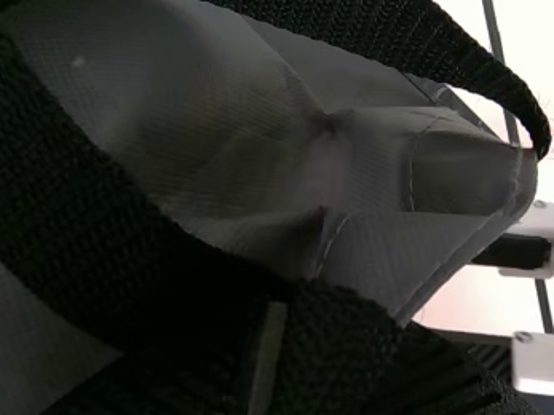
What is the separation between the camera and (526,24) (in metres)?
0.63

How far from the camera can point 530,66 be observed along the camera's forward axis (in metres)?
0.62

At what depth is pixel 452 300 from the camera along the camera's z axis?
1.603ft

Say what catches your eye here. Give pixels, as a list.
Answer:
- black handle [79,238]

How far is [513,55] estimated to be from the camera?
60.3 centimetres

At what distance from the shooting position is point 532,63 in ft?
2.04

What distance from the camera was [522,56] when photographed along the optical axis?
613mm
